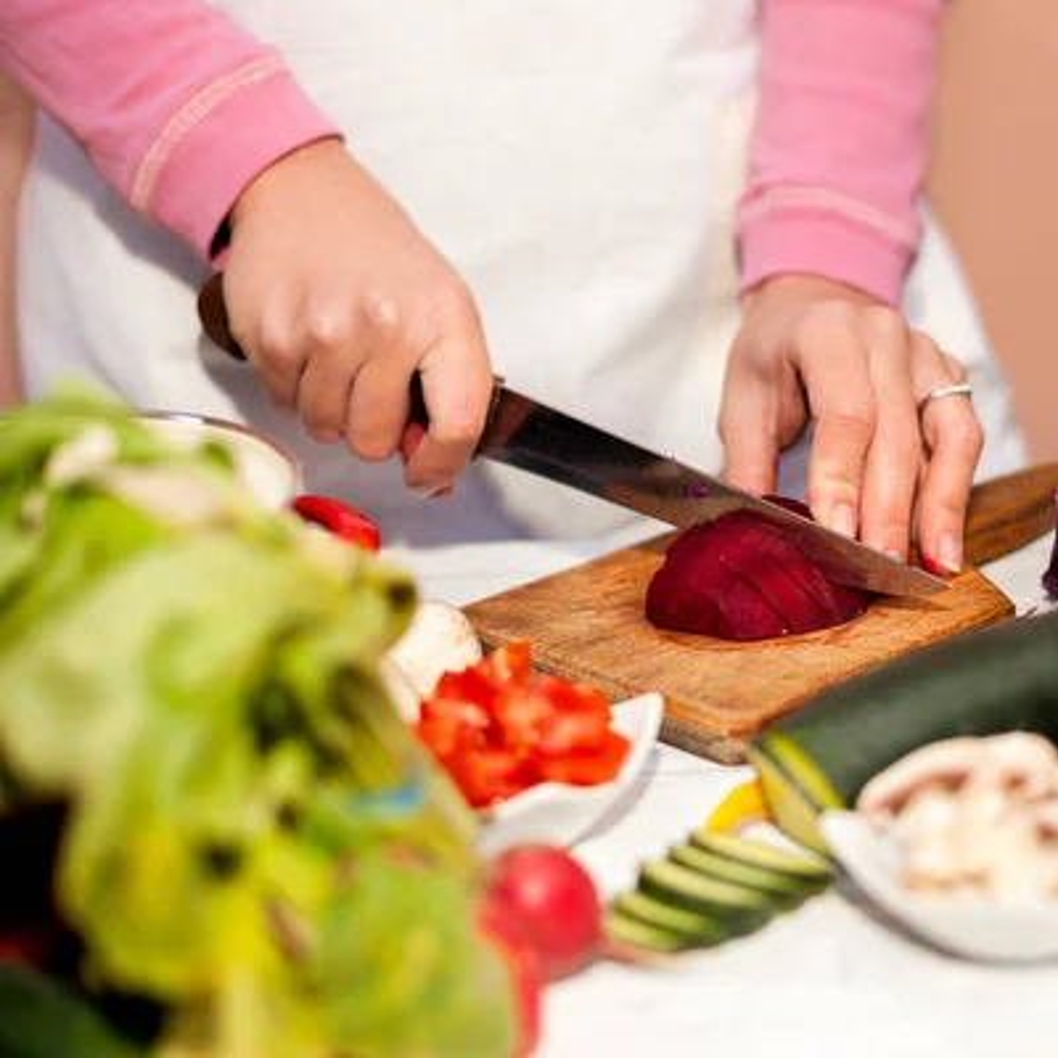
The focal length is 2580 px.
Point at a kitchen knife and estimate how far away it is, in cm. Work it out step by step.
Pixel: (628, 474)
Edges: (199, 310), (940, 591)
Size in the image = √((940 − 199)² + (591 − 310)²) = 792 px
True size ≈ 31.7 cm
Distance from the camera = focal length × true size / size in the image = 2580 × 31.7 / 792 = 103.3 cm
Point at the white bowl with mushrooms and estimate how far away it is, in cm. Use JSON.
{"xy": [1011, 850], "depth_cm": 74.4}
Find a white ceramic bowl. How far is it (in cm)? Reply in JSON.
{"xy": [1027, 921], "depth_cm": 73.2}
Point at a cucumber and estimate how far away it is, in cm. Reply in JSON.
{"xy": [940, 704], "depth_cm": 84.6}
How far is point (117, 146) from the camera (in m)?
1.05
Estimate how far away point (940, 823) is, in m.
0.76
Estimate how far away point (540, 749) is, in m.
0.83
